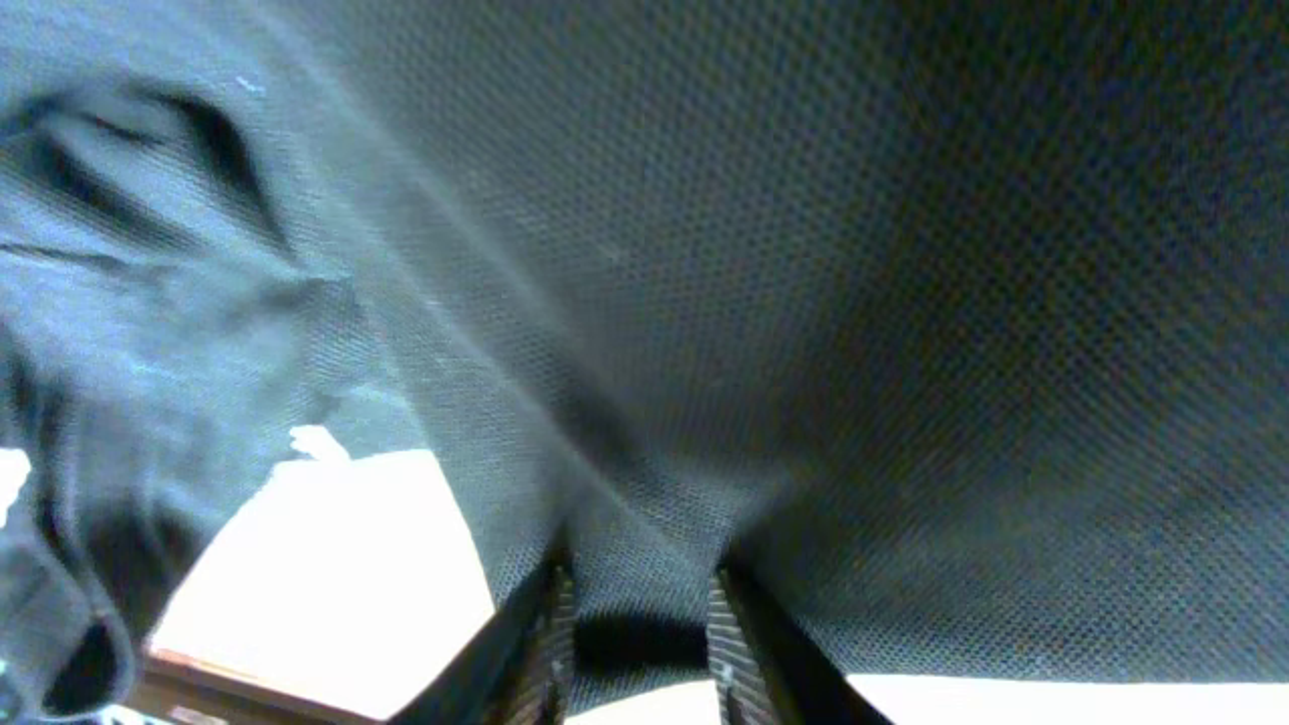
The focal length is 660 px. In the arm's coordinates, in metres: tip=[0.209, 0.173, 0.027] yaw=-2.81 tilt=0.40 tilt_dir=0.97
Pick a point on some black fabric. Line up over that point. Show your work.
Black fabric: at (812, 270)
Where the gripper would land: (658, 545)
Error right in the image ≈ 0.015 m
Error up in the image ≈ 0.047 m
Image right, in the arm's axes = (cos(yaw), sin(yaw)) = (cos(-2.81), sin(-2.81)) = (-0.946, -0.326)
Image up, in the arm's axes = (-sin(yaw), cos(yaw)) = (0.326, -0.946)
Move = error right × image right + error up × image up = 0.015 × (-0.946, -0.326) + 0.047 × (0.326, -0.946) = (0.001, -0.049) m
Goal = tip + move = (0.209, 0.173) + (0.001, -0.049) = (0.210, 0.124) m
Length of the move = √(0.001² + (-0.049)²) = 0.049 m
Lined up before the move (within 0.02 m)? 0.049 ≥ 0.02, so no
